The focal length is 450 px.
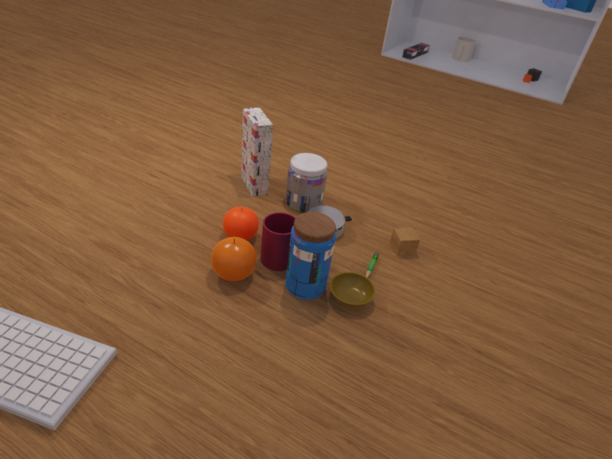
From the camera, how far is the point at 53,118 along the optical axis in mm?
1250

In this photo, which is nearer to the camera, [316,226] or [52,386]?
[52,386]

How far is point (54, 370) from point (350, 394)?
422 millimetres

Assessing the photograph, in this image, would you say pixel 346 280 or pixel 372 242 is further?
pixel 372 242

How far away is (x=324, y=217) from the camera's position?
767 millimetres

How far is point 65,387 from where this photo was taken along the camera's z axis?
0.61 metres

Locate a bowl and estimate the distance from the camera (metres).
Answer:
(352, 289), 0.842 metres

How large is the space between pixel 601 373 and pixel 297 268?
0.54m

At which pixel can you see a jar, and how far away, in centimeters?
(310, 255), 74.4 centimeters

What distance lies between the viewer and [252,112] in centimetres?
99.9

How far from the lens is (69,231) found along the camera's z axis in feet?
2.92

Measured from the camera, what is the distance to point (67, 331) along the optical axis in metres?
0.69

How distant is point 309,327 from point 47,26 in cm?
184.0

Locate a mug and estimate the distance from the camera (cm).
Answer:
(276, 242), 82.2 cm

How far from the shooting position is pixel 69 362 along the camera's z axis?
0.65m

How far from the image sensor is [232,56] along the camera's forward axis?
1.83 metres

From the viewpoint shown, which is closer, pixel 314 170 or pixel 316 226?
pixel 316 226

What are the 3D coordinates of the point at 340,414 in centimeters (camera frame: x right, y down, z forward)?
(4.8, 26.3, 64.6)

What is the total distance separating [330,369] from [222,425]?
18.1 cm

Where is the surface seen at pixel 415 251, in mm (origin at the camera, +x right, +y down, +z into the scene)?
(228, 45, 942)
